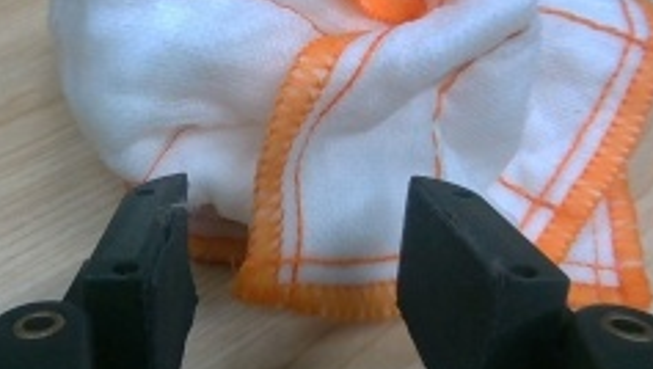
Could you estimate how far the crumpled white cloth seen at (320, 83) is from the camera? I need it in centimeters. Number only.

11.9

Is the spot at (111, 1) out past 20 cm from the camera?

No

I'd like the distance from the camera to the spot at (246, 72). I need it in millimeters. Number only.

121

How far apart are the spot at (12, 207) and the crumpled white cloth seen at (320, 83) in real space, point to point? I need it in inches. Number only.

3.4

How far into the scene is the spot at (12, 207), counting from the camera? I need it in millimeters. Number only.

142

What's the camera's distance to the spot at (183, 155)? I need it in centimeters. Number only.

12.6

